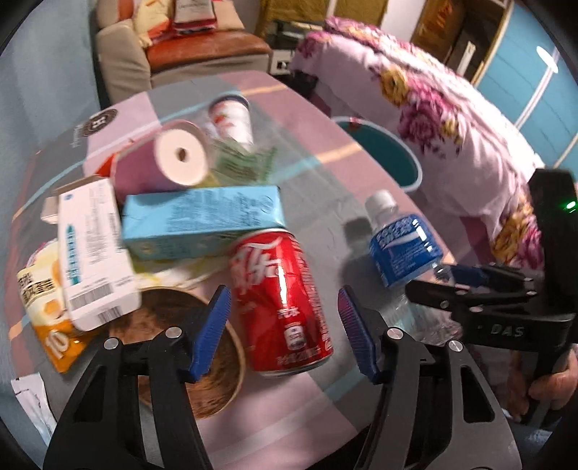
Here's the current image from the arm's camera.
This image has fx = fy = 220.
Question: So which is further, the surface at (221, 166) or the white box seen at (94, 253)?
(1) the surface at (221, 166) (2) the white box seen at (94, 253)
Answer: 1

Question: Is the paper cup seen at (231, 116) nearer to the point the photo was taken from than the paper roll seen at (173, 158)?
(1) Yes (2) No
Answer: 2

Question: What's the difference between how far the surface at (349, 108) is and how far the floral quilt seen at (452, 119) is from the camera?
(1) 119 millimeters (2) 83 millimeters (3) 246 millimeters (4) 171 millimeters
Answer: 3

